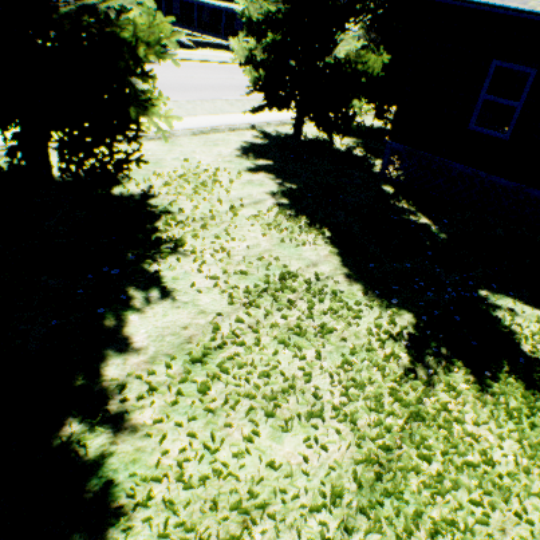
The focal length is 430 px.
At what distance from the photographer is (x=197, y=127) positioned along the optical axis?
1362cm

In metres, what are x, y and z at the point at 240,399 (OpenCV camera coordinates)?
(-0.30, 1.37, 4.50)

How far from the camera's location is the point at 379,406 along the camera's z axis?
4631 mm

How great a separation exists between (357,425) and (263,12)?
12.5m

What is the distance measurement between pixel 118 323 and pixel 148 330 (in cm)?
36

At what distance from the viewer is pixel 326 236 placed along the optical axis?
8.43 metres

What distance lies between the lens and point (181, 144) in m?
12.2

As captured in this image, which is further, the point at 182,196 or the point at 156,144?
the point at 156,144

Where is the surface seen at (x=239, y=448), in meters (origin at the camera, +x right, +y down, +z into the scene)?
(-0.28, 1.67, 3.97)

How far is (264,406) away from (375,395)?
1.31 meters

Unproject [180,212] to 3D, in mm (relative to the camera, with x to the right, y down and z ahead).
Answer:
(-1635, -1054, 8315)

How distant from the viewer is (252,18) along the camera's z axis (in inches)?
487

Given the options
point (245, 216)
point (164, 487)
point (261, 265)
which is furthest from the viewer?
point (245, 216)

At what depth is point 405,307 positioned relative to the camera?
21.5 feet

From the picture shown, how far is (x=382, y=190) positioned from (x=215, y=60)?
2185 centimetres

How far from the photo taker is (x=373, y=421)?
4424 mm

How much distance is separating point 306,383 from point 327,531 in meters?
1.68

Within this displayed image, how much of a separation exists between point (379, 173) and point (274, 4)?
18.2 feet

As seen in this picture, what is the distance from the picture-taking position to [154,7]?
8823mm

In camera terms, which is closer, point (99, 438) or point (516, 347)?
point (99, 438)

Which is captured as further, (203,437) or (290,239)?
(290,239)

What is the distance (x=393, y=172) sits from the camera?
12.4 meters

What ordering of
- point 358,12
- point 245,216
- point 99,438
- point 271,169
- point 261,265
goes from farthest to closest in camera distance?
point 358,12 → point 271,169 → point 245,216 → point 261,265 → point 99,438
